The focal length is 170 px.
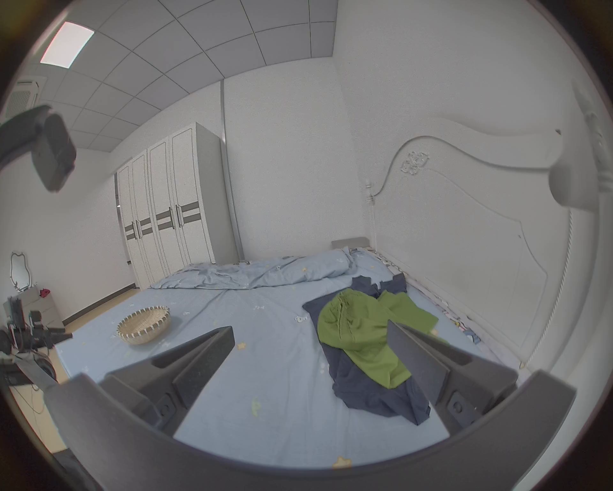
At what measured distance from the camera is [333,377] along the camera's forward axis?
1.088ft

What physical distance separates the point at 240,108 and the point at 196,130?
74.7 cm

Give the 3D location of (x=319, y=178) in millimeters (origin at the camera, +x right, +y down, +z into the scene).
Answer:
(162, -778, 1820)

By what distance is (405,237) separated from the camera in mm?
791

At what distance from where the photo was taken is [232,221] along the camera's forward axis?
6.428 ft

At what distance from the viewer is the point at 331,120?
165.1cm

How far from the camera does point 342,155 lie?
1.745 meters

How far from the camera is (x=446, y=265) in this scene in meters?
0.490

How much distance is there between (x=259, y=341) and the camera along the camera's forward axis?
0.500 meters

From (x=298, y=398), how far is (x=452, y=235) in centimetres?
65.9

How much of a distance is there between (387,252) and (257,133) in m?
1.936

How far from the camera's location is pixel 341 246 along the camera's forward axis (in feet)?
5.262

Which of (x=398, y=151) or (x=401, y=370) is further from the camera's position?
(x=398, y=151)

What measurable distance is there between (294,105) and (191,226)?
1.820 metres

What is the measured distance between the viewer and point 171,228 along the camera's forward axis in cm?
149.8

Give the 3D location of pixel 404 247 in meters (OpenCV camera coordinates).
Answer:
(0.540, 0.009, 0.819)

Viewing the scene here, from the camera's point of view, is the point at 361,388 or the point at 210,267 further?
the point at 210,267

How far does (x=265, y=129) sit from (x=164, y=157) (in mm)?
1212

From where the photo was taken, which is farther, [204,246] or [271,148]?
[271,148]

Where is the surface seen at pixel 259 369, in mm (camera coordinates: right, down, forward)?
(-126, 340, 381)

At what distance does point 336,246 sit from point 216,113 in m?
2.299

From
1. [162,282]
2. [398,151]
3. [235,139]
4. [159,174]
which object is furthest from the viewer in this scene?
[235,139]

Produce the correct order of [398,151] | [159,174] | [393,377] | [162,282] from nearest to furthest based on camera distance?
1. [393,377]
2. [398,151]
3. [162,282]
4. [159,174]
